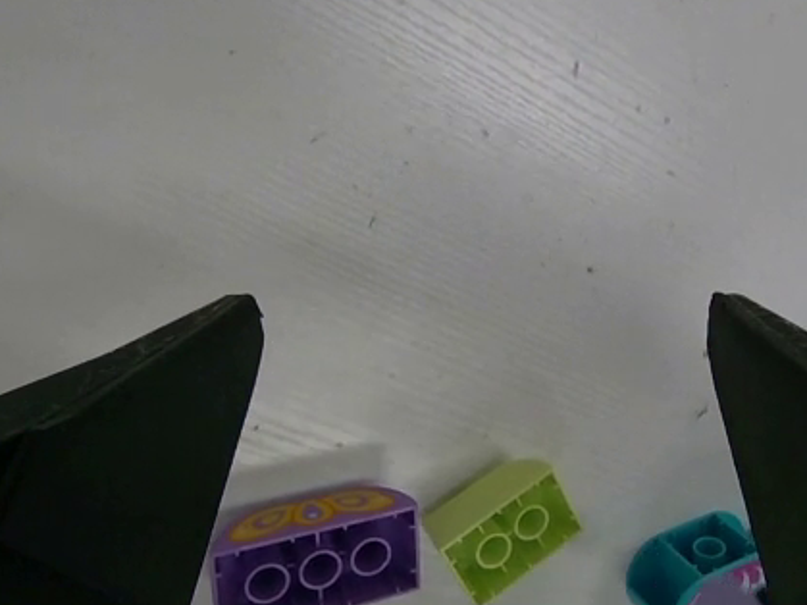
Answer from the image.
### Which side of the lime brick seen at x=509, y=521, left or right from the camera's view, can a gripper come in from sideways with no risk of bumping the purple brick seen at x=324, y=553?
Right

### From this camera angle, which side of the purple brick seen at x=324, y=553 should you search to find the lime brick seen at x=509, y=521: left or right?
Right

